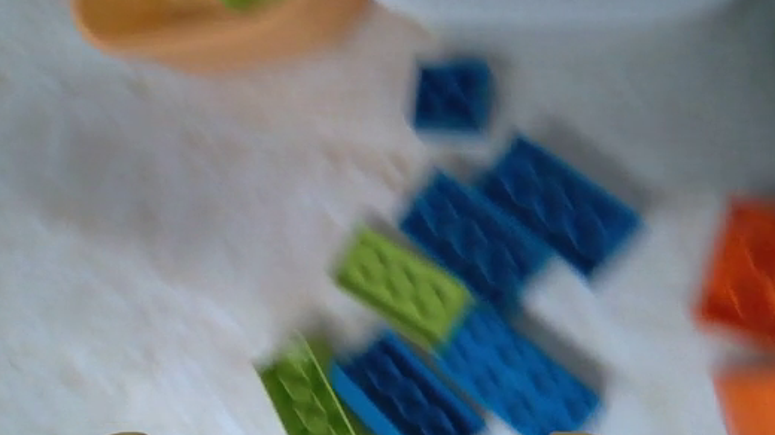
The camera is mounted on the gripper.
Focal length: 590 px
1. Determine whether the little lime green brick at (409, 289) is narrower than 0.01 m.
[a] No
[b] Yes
a
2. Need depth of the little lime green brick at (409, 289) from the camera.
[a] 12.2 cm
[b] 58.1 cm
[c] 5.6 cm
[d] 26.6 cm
d
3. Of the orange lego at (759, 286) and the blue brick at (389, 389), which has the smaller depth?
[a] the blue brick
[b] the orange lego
b
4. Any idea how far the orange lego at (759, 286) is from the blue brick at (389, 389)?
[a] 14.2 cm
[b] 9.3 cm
a
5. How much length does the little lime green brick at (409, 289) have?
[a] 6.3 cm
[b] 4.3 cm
a
